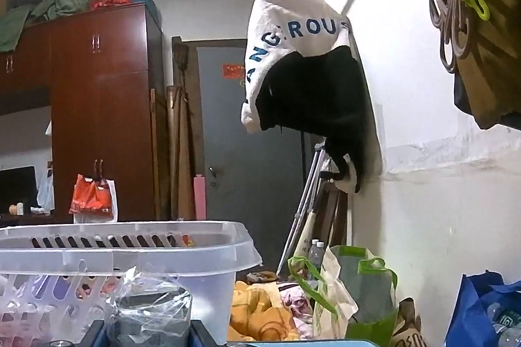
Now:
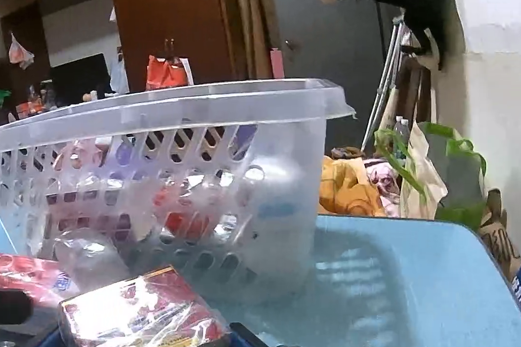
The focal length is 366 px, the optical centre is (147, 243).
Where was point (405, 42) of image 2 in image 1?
[325, 168]
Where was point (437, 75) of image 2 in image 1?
[353, 197]
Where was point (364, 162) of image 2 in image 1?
[278, 286]
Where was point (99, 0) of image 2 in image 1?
[38, 111]
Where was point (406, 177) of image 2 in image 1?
[318, 300]
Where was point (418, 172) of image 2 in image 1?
[330, 292]
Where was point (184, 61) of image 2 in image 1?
[110, 183]
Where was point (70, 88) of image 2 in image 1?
out of view
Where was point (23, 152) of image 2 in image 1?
out of view
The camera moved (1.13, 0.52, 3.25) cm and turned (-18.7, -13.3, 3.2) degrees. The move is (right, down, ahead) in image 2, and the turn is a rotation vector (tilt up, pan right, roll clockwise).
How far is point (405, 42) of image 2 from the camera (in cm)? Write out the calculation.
Match in image 1: (325, 168)
Lens distortion: too large to triangulate
Estimated depth ~ 92.0 cm
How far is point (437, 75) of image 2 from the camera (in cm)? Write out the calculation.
Match in image 1: (353, 197)
Lens distortion: too large to triangulate
Estimated depth ~ 92.2 cm
